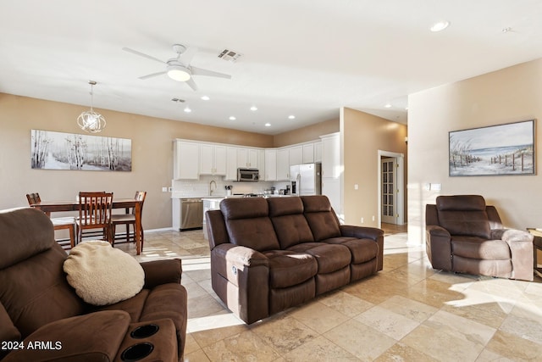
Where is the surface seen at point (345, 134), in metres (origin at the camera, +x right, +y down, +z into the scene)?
(1.62, -1.02, 5.42)

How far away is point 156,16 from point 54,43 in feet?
4.88

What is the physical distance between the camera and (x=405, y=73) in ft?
12.7

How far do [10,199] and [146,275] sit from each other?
4891mm

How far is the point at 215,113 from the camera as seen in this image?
597cm

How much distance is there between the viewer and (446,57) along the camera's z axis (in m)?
3.38

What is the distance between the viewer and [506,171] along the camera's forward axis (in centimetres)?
362

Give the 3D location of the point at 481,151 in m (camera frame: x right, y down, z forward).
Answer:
(3.27, -0.46, 3.86)

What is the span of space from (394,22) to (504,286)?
3.16m

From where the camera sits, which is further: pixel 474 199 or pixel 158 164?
pixel 158 164

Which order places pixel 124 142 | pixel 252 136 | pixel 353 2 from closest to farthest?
pixel 353 2 → pixel 124 142 → pixel 252 136

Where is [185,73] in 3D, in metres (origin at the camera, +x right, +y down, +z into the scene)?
(-1.06, -1.34, 3.09)

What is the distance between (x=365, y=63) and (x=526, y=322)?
331 centimetres

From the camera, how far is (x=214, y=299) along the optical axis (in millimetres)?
2551

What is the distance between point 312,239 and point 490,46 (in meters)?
3.29

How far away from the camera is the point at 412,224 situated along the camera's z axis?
15.4 ft

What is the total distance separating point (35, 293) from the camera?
46.1 inches

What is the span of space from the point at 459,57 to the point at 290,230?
3.27 m

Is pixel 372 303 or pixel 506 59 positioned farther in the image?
pixel 506 59

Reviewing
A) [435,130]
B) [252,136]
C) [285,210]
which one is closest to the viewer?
[285,210]

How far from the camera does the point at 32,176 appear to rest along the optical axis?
4.81 meters

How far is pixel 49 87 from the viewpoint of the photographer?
4.29m

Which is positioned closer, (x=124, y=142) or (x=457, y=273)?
(x=457, y=273)
